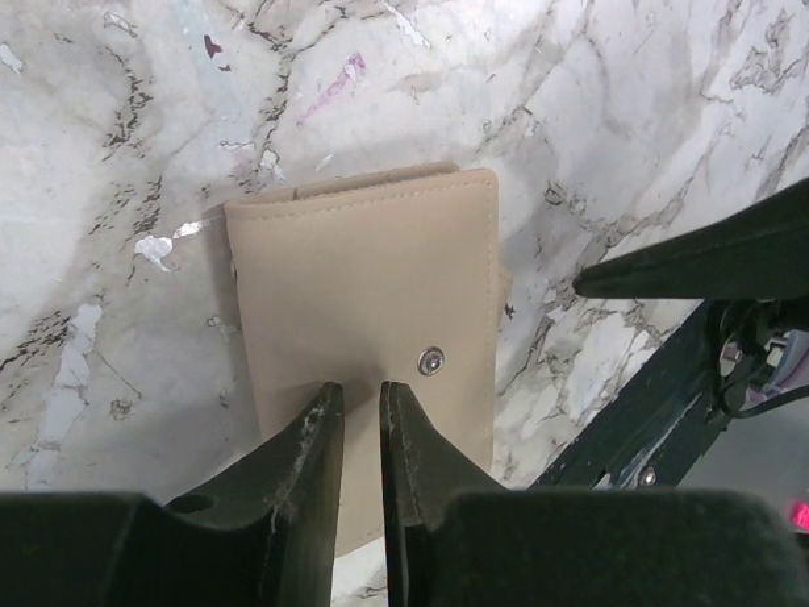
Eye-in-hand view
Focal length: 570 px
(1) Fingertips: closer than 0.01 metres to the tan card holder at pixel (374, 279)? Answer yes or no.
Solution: no
